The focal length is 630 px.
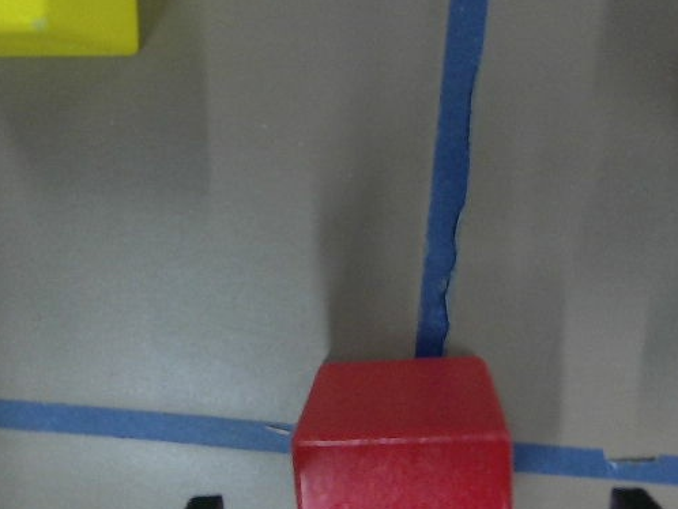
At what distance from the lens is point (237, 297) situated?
7.36 inches

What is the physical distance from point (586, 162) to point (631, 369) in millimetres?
62

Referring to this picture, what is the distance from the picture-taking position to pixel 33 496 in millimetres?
207

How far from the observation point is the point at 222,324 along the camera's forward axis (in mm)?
189

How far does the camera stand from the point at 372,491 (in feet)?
0.47

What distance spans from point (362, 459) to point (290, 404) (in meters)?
0.06

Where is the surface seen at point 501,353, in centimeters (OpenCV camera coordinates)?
(4.8, 2.9, 18.3)

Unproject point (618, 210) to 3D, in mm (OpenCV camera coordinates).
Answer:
(77, -12, 172)

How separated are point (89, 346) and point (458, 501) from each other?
0.12 m

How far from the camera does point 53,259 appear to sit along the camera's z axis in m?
0.19

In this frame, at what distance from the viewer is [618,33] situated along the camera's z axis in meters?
0.16

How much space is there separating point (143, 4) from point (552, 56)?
10.8cm

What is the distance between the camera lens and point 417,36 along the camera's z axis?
168 mm

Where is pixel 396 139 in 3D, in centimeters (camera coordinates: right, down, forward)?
(1.6, -3.1, 17.4)

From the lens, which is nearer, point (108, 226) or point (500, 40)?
point (500, 40)

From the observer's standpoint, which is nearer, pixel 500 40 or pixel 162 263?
pixel 500 40

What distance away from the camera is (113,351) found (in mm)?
194

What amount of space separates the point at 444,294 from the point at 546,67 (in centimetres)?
6.7

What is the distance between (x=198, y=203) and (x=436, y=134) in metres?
0.07

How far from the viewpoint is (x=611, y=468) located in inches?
7.33
